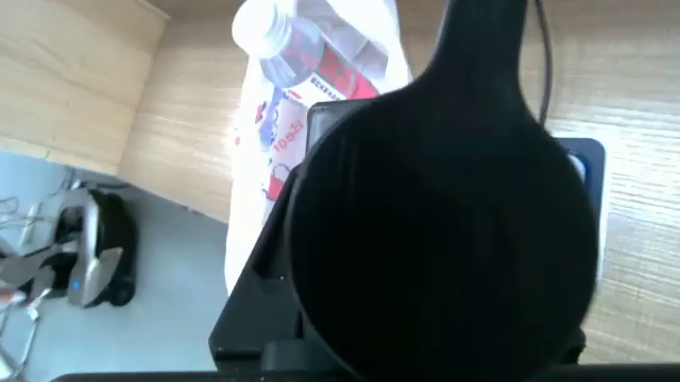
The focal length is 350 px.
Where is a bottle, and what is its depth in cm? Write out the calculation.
Pixel: (305, 68)
Opposite edges: (274, 83), (323, 37)
Span in pixels = sqrt((323 - 274)**2 + (83 - 37)**2) = 67 px
Actual span ~ 5.2 cm
Distance = focal length * actual span / span in pixels = 350 * 5.2 / 67 = 27.2 cm
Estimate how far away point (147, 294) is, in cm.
163.0
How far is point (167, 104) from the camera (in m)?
0.61
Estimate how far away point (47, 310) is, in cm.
210.0
